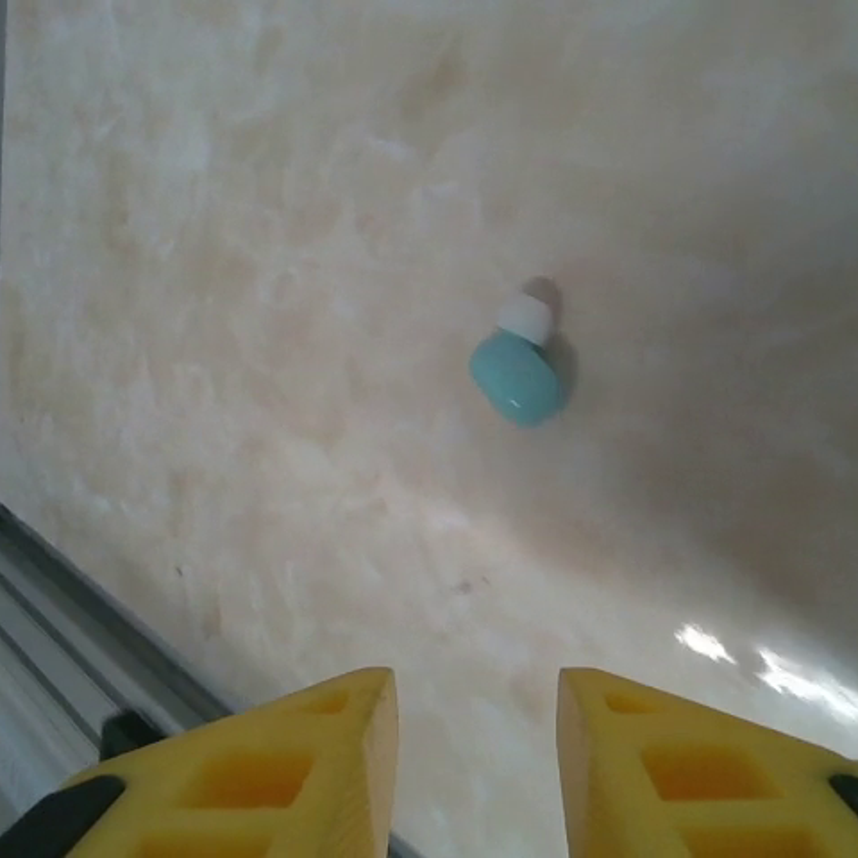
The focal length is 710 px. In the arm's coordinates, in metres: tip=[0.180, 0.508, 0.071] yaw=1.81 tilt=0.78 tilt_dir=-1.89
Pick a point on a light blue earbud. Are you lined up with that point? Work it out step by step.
Light blue earbud: at (519, 376)
Going straight down, the gripper lands at: (669, 599)
Error right in the picture ≈ -0.027 m
Error up in the picture ≈ 0.044 m
Picture right, in the arm's axes = (cos(yaw), sin(yaw)) = (cos(1.81), sin(1.81)) = (-0.237, 0.972)
Picture up, in the arm's axes = (-sin(yaw), cos(yaw)) = (-0.972, -0.237)
Move = error right × picture right + error up × picture up = -0.027 × (-0.237, 0.972) + 0.044 × (-0.972, -0.237) = (-0.036, -0.037) m
Goal = tip + move = (0.180, 0.508) + (-0.036, -0.037) = (0.144, 0.471) m
Length of the move = √((-0.036)² + (-0.037)²) = 0.052 m
Lined up (within 0.02 m)? 0.052 ≥ 0.02, so no
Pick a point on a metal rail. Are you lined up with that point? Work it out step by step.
Metal rail: at (65, 617)
Going straight down, the gripper lands at: (669, 599)
Error right in the picture ≈ -0.286 m
Error up in the picture ≈ -0.062 m
Picture right, in the arm's axes = (cos(yaw), sin(yaw)) = (cos(1.81), sin(1.81)) = (-0.237, 0.972)
Picture up, in the arm's axes = (-sin(yaw), cos(yaw)) = (-0.972, -0.237)
Move = error right × picture right + error up × picture up = -0.286 × (-0.237, 0.972) + (-0.062) × (-0.972, -0.237) = (0.128, -0.263) m
Goal = tip + move = (0.180, 0.508) + (0.128, -0.263) = (0.308, 0.245) m
Length of the move = √(0.128² + (-0.263)²) = 0.292 m
Lined up (within 0.02 m)? 0.292 ≥ 0.02, so no
